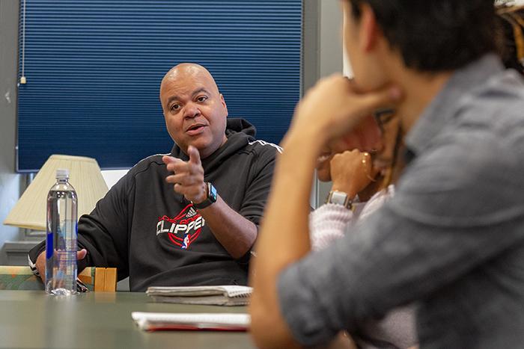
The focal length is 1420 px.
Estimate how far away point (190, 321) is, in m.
2.966
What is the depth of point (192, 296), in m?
3.317
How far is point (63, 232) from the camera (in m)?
3.696
